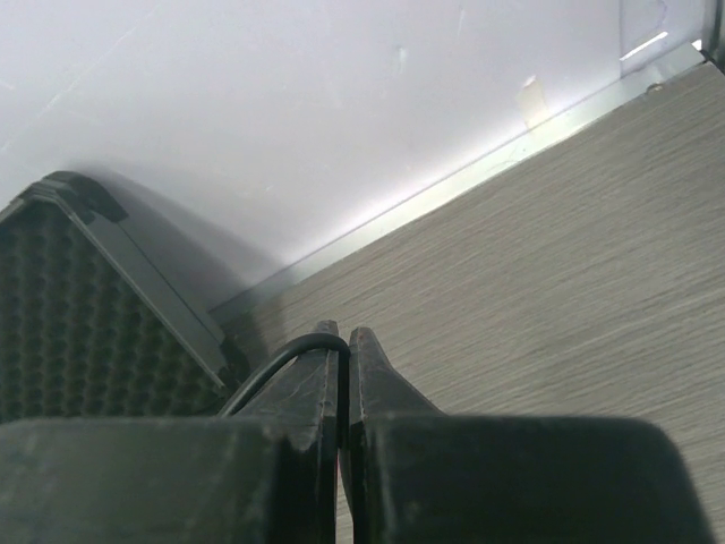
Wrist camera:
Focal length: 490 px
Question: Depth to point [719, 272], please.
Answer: 29.1 cm

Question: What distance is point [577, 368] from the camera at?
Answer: 31.2 cm

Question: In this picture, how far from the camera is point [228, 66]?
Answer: 29.8 cm

